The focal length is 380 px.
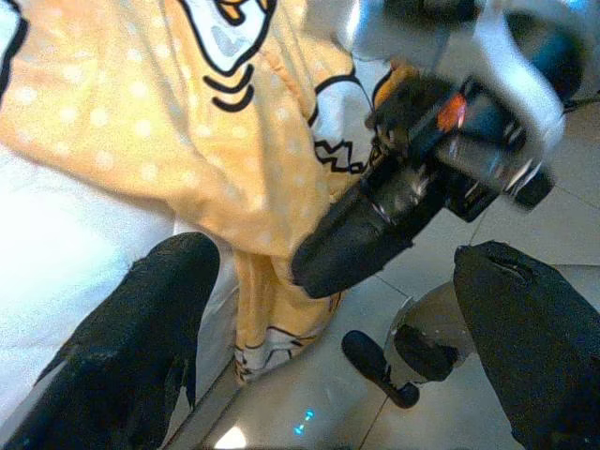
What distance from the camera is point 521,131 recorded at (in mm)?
126

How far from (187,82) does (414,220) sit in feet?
0.677

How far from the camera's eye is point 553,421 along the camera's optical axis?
6.5 centimetres

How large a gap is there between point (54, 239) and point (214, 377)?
0.283 meters

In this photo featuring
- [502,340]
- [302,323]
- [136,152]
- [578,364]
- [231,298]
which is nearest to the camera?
[578,364]

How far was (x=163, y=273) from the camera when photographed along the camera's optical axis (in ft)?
0.248

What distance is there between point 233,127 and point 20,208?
0.150 metres

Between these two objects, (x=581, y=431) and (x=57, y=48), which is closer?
(x=581, y=431)

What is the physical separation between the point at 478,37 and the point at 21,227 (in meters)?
0.274

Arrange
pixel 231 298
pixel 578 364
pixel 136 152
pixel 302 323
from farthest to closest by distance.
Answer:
1. pixel 302 323
2. pixel 231 298
3. pixel 136 152
4. pixel 578 364

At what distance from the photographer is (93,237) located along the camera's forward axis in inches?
10.06

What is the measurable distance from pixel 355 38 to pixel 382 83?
30.8 cm

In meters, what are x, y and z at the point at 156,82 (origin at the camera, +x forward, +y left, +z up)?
(0.254, 0.098, 0.097)

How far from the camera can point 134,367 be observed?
0.205 ft

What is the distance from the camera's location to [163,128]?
9.57 inches

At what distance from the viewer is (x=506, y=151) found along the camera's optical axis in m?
0.129

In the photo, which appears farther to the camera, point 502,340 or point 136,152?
point 136,152

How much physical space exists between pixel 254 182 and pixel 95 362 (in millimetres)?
227

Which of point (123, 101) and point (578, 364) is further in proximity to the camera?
point (123, 101)

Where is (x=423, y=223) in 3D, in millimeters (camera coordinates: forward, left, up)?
(156, -48, 2)

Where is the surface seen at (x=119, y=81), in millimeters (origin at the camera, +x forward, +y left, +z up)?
(246, 118, 95)

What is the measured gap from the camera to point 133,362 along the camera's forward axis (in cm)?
6.2

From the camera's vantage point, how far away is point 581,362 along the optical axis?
0.199 feet
